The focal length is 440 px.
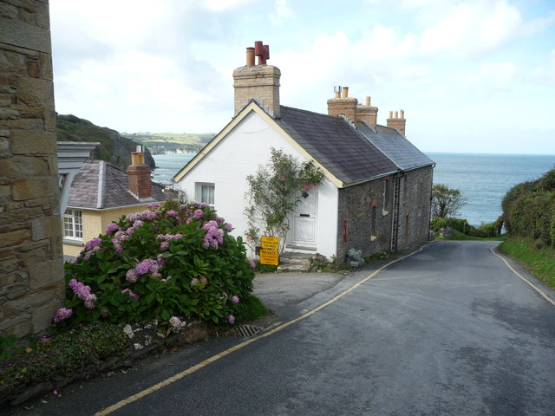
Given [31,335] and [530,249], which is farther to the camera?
[530,249]

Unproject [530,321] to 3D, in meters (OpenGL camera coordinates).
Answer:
(5.81, -2.60, -10.04)

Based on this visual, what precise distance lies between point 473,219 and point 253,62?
69868 millimetres

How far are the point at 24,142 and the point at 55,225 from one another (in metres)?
1.15

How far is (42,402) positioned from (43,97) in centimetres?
371

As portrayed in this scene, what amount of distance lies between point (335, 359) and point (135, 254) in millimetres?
3638

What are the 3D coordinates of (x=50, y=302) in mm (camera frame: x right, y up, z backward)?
(-3041, -1262, -5859)

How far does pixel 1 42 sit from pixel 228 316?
5166 millimetres

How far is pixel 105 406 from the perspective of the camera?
5.09m

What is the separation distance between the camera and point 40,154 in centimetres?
561

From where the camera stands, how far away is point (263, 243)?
50.8 feet

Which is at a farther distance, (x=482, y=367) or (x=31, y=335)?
(x=482, y=367)

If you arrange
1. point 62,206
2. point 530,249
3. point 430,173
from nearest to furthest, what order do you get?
point 62,206 → point 530,249 → point 430,173

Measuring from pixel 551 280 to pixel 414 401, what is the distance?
1231 cm

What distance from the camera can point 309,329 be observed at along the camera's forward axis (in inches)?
327

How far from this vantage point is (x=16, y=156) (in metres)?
5.29

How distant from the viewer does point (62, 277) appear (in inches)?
237

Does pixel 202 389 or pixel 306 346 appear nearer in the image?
pixel 202 389

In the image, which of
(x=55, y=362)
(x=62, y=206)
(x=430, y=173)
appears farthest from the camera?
(x=430, y=173)

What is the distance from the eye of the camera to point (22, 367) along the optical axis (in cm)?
494

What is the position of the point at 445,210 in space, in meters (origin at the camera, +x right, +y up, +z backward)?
(19.89, -0.26, -51.78)

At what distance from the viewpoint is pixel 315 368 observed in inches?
258

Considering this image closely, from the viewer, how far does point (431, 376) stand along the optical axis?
21.4 ft
